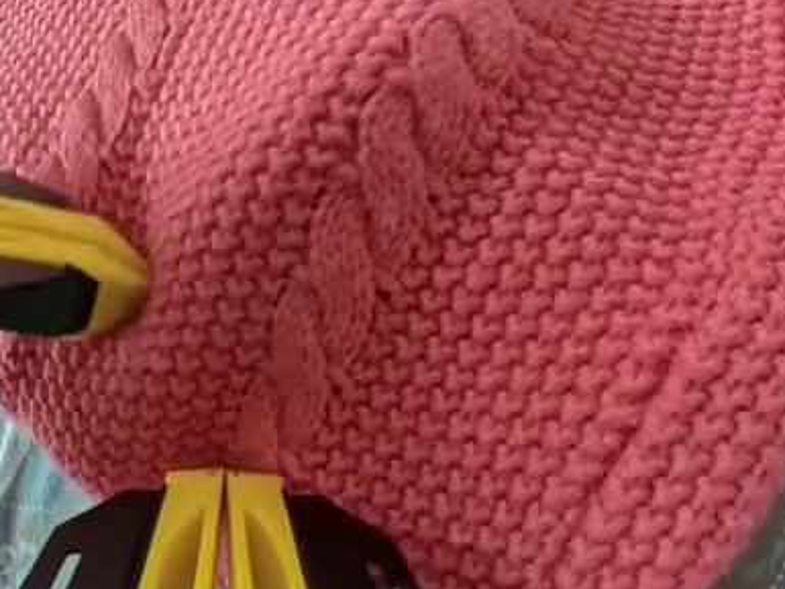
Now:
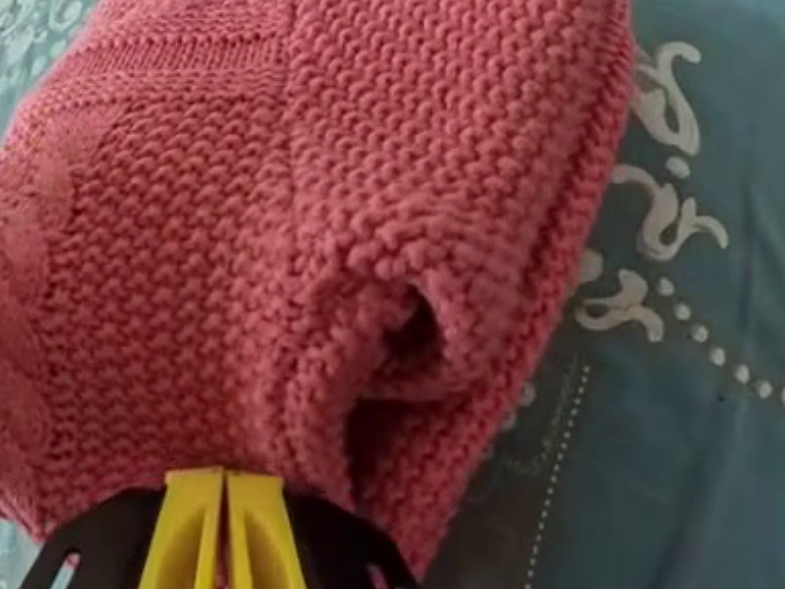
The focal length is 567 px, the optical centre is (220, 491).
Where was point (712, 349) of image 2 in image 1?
out of view
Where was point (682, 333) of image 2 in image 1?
out of view
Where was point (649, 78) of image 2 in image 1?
out of view
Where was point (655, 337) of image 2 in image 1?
out of view
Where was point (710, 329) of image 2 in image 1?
out of view
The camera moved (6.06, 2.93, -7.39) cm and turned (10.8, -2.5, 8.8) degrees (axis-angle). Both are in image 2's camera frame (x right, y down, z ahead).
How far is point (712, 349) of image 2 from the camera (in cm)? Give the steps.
In image 1: out of view, so can't triangulate
Depth by eye ≈ 15.7 cm
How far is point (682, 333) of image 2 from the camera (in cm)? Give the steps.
In image 1: out of view, so can't triangulate
Depth by eye ≈ 16.3 cm
